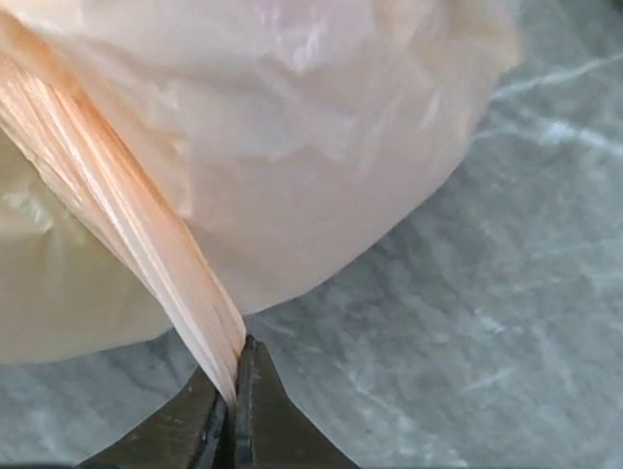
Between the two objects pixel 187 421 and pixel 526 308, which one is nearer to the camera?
pixel 187 421

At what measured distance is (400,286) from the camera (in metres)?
0.32

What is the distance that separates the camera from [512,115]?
33.2cm

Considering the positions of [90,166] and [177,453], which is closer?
[177,453]

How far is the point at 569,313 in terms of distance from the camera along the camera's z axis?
327mm

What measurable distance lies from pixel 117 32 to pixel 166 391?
0.22 metres

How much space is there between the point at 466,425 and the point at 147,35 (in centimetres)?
26.1

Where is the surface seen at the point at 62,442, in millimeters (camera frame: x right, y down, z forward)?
(-126, 105, 302)

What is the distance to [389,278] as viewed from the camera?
321 millimetres

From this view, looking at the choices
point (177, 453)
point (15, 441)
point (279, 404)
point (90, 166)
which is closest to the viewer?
point (177, 453)

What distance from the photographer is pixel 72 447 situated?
0.992 feet

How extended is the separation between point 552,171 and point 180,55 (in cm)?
25.1

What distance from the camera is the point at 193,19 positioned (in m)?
0.13

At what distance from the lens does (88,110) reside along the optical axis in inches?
5.02

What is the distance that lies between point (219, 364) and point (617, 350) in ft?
0.90

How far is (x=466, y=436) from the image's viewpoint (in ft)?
1.04

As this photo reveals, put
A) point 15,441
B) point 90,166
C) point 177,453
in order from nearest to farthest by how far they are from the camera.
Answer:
point 177,453 → point 90,166 → point 15,441

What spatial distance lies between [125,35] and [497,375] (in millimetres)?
262

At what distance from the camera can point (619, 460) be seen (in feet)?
1.06

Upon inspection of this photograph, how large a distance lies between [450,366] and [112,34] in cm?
24.9

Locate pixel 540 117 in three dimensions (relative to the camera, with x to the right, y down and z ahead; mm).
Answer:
(117, -59, 333)

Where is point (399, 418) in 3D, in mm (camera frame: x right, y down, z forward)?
(44, 94, 317)
